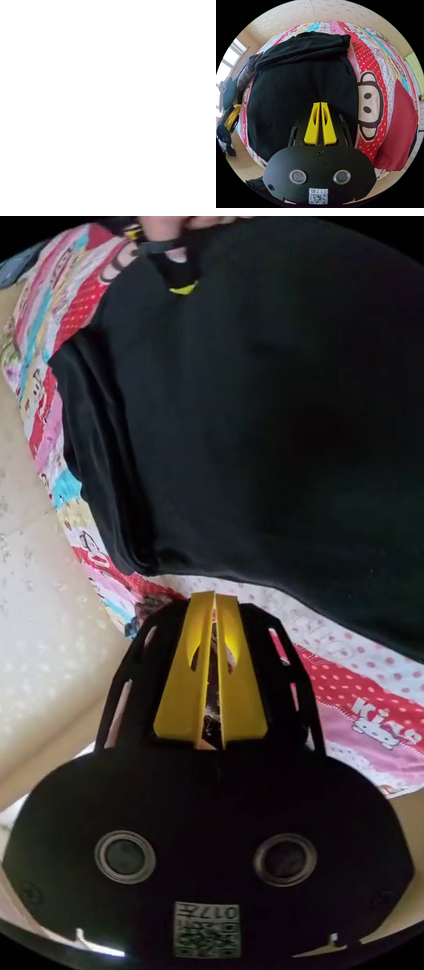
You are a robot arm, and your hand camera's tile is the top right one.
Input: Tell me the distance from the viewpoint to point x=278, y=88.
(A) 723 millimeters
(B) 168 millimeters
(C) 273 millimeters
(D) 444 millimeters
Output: B
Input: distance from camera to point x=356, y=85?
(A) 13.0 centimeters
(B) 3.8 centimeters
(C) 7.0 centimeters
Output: A
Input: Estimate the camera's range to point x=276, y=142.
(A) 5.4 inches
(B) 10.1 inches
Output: A
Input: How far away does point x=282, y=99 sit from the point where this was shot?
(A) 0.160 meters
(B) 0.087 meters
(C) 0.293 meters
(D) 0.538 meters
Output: A
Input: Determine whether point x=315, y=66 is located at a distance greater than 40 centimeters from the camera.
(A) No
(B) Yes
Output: A
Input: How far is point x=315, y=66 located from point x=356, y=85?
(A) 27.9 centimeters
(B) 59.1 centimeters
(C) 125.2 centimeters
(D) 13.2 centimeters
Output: D
